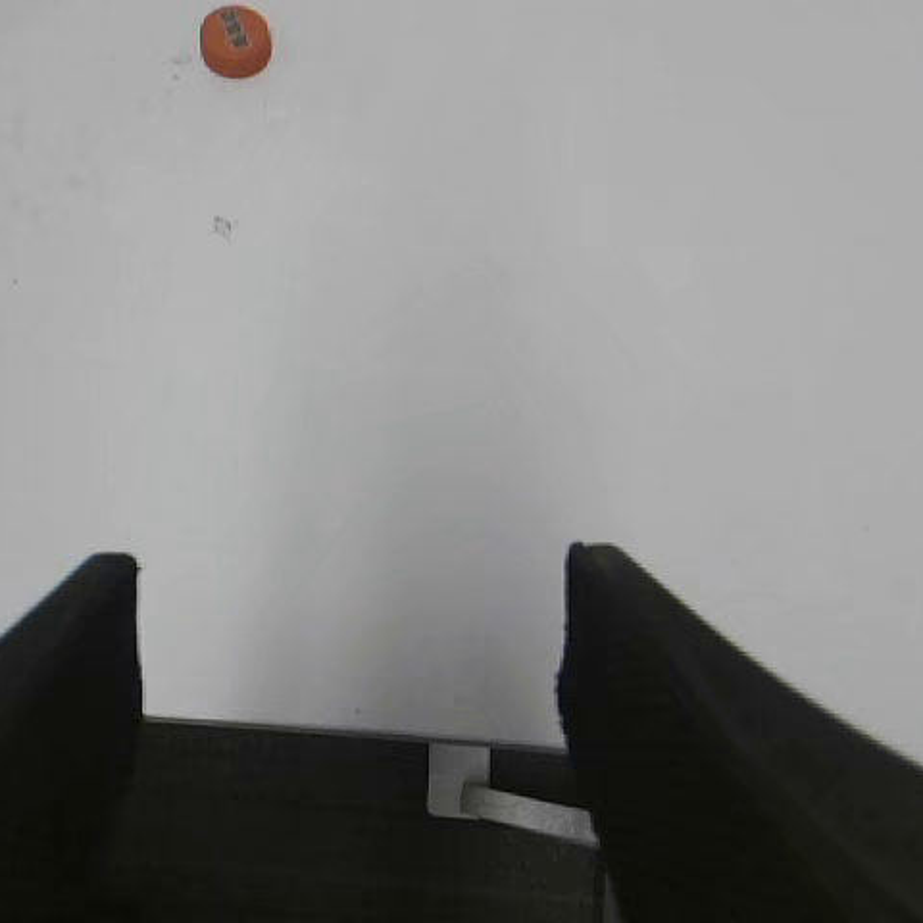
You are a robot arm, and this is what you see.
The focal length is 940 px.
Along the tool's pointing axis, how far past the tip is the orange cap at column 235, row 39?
31.8 cm.
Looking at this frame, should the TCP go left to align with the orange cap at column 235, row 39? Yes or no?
Yes.
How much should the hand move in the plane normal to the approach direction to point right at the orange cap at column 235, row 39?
Left: 4.3 cm / up: 5.7 cm.
